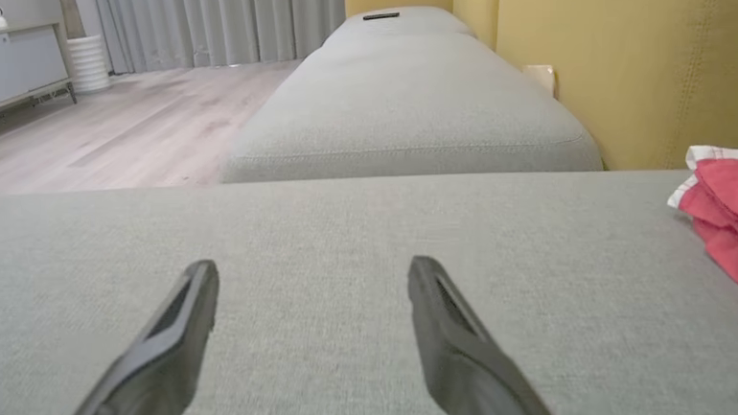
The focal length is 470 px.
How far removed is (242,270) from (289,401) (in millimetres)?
116

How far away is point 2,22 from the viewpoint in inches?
104.98

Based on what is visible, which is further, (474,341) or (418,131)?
(418,131)

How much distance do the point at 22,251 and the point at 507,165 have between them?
1.895ft

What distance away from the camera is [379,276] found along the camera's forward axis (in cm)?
29.8

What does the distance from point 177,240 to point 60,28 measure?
10.506ft

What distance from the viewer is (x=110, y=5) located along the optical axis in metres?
3.677

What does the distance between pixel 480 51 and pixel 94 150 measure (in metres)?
1.628

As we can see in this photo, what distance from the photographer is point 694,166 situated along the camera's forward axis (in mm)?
361

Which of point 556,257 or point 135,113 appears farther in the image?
point 135,113

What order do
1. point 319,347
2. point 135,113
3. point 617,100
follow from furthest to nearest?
point 135,113 > point 617,100 > point 319,347

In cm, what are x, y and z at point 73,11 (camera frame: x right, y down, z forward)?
(-204.1, -136.4, 308.2)

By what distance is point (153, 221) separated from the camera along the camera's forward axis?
1.281 ft

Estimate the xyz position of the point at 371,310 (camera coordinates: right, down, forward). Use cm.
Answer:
(0.1, 5.9, 26.9)

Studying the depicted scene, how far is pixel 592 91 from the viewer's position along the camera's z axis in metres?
0.788

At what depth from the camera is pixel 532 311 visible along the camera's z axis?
0.269 meters

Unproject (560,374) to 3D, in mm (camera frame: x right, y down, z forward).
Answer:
(89, 79, 229)

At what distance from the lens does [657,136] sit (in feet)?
2.067

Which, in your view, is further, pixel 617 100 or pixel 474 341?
pixel 617 100

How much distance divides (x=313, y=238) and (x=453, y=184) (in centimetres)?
16.1

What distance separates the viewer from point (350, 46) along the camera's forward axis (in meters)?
1.401

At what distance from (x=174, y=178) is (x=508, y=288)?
58.77 inches

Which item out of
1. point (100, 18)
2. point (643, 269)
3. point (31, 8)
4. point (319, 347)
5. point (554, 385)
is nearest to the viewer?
point (554, 385)
